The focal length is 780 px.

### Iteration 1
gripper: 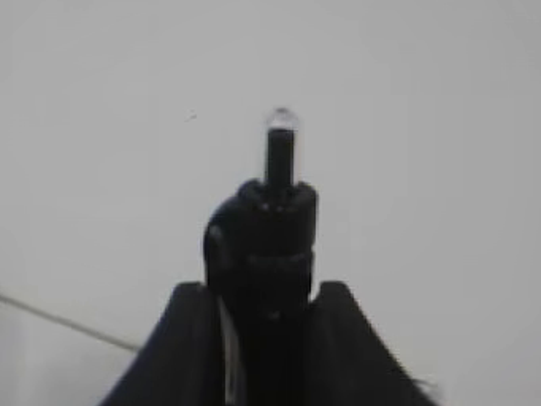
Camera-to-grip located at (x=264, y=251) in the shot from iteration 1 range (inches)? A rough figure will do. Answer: about 4 inches

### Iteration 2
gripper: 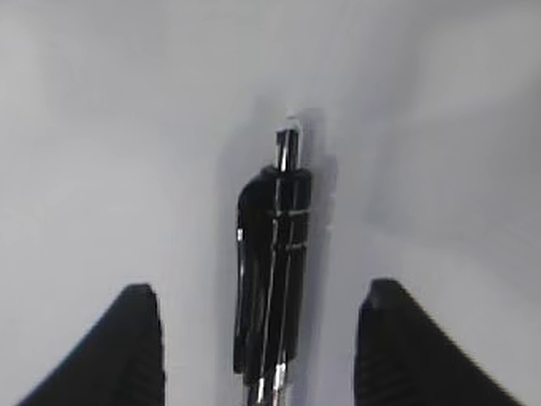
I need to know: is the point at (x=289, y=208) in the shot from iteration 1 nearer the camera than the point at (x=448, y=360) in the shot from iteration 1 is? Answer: yes
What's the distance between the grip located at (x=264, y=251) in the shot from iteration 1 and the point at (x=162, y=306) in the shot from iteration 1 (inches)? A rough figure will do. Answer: about 12 inches
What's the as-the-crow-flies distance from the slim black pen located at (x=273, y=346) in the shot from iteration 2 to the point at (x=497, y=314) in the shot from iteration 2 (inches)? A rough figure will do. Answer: about 2 inches
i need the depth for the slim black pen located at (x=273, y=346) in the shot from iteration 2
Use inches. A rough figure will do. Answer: about 7 inches
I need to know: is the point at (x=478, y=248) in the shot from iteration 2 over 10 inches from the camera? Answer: no
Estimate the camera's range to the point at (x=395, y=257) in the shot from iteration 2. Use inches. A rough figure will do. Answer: about 7 inches
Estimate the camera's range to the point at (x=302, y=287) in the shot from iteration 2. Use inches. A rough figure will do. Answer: about 7 inches
